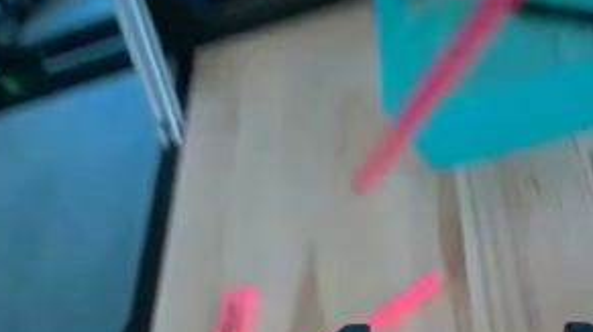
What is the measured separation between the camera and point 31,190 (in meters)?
2.124

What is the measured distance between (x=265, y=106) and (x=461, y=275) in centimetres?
24.4

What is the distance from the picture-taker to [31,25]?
290.7 cm

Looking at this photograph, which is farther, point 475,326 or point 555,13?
point 555,13

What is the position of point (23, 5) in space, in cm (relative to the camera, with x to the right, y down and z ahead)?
(-108.4, -64.0, 299.5)

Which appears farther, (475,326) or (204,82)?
(204,82)

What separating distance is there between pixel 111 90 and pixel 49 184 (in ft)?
4.982

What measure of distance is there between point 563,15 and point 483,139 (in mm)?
137

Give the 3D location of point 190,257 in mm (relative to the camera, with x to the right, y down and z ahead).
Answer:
(-76, 69, 504)

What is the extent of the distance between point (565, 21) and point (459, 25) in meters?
0.083

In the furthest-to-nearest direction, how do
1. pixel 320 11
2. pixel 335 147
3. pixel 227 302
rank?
pixel 320 11
pixel 335 147
pixel 227 302

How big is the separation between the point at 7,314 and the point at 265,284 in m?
1.598

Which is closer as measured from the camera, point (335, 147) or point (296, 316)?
point (296, 316)

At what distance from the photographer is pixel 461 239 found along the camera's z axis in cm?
41.0

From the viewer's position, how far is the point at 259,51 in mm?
620

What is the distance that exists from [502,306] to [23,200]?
1958 millimetres

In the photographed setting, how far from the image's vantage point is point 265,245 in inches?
18.87

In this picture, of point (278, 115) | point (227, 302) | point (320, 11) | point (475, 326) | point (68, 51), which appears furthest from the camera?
point (68, 51)

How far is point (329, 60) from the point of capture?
571mm

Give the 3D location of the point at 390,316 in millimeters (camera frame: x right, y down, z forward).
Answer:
(58, 93, 399)

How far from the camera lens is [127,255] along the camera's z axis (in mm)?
612

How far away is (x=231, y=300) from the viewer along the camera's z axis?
463 millimetres

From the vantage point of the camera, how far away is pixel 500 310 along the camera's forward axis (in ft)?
1.212
